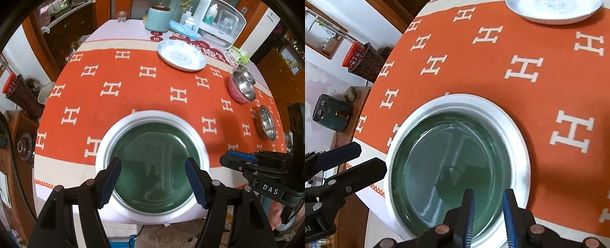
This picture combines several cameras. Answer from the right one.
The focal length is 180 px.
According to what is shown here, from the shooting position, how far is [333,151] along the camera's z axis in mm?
166

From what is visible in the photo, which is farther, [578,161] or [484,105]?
[484,105]

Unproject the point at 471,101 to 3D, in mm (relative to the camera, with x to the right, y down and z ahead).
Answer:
(18, -30, 240)

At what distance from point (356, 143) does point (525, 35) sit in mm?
289

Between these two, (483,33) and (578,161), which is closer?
(578,161)

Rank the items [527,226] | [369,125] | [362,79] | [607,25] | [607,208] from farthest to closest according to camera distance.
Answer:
[362,79]
[369,125]
[607,25]
[607,208]
[527,226]

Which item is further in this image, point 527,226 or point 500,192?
point 500,192

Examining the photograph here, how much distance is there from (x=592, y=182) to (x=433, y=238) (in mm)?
175

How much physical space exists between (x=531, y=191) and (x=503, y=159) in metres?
0.048

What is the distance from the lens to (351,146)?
7.17 inches

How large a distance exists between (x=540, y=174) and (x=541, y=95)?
0.328ft

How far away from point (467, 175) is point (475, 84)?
0.443ft

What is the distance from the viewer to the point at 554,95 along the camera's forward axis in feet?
0.670

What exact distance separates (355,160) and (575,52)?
47.3 cm

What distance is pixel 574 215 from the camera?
0.146m

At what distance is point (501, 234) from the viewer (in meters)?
0.161

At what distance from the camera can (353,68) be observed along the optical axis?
44.11 inches

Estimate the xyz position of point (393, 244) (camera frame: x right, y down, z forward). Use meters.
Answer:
(-0.031, 0.052, 0.066)

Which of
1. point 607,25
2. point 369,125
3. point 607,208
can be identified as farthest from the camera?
point 369,125

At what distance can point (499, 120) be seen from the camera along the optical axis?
21.0cm

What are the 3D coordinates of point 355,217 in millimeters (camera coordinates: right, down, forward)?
(-899, 729, 1216)

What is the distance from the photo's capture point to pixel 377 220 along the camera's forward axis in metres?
1.257

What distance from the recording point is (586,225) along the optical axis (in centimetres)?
13.5
